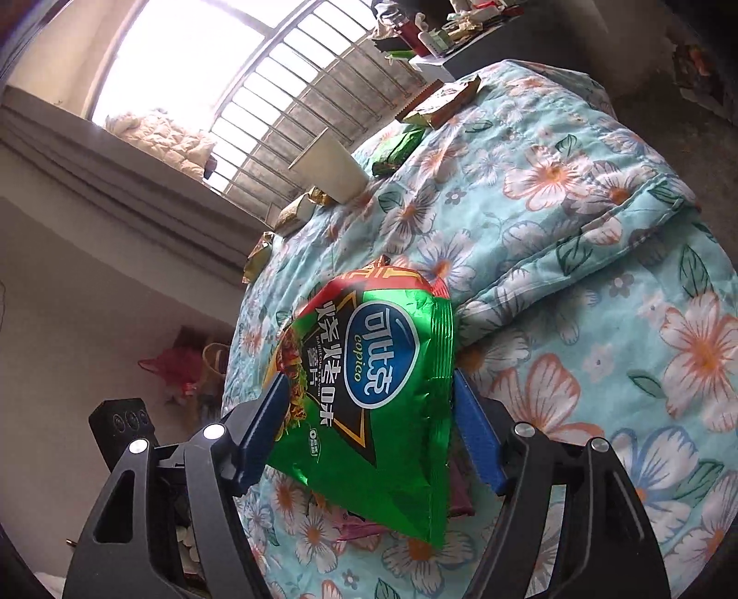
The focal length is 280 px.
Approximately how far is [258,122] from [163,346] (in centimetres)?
174.0

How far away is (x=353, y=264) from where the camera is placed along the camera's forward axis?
0.281 m

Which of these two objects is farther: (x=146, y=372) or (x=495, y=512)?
(x=146, y=372)

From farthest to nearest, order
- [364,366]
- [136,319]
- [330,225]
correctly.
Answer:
[136,319] > [330,225] > [364,366]

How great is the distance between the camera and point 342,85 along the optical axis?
5.329 feet

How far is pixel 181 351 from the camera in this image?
1229 millimetres

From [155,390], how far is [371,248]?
65.29 inches

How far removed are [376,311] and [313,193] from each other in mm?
308

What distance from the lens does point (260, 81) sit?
1.485m

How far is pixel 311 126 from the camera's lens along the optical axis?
1857 mm

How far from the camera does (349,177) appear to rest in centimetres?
32.1

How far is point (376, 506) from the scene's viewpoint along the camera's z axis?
0.125 m

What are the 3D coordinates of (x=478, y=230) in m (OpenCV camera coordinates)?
(0.075, -0.050, 0.175)

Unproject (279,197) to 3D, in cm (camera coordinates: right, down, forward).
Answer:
(-78.0, -96.5, 233.6)

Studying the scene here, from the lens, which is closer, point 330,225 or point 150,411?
point 330,225

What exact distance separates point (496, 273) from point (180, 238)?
4.837 ft

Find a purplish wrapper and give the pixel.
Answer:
(461, 489)

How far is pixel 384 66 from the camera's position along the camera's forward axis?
1523 millimetres
